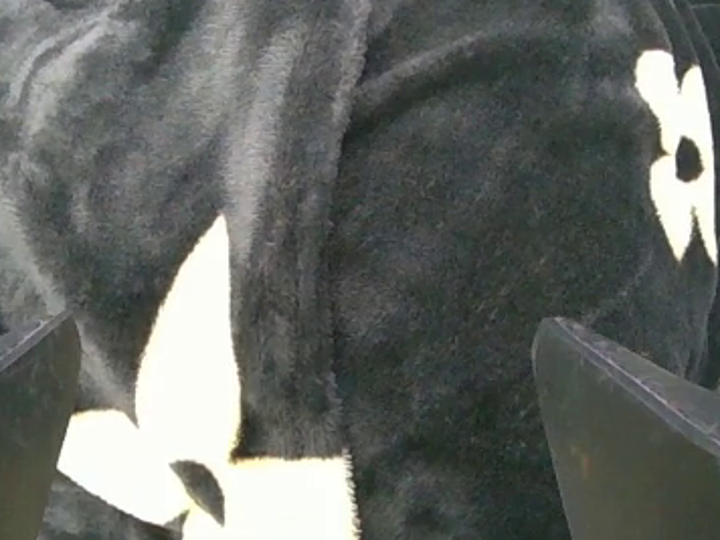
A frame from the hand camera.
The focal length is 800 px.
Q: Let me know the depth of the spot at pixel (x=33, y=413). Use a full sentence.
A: In camera coordinates, the spot at pixel (x=33, y=413) has a depth of 127 mm.
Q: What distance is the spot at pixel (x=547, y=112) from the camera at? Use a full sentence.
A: The distance from the camera to the spot at pixel (x=547, y=112) is 263 mm.
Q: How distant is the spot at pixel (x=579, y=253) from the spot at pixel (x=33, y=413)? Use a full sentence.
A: Measured point to point, the spot at pixel (x=33, y=413) and the spot at pixel (x=579, y=253) are 182 mm apart.
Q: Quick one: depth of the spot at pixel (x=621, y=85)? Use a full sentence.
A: The spot at pixel (x=621, y=85) appears at a camera distance of 283 mm.
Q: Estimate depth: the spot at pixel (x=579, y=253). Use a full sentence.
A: The camera's distance to the spot at pixel (x=579, y=253) comes out to 258 mm.
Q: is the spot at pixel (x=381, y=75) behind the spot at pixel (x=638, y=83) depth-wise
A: no
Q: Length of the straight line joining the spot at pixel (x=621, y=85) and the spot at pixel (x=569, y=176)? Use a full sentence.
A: The straight-line distance between the spot at pixel (x=621, y=85) and the spot at pixel (x=569, y=176) is 48 mm.
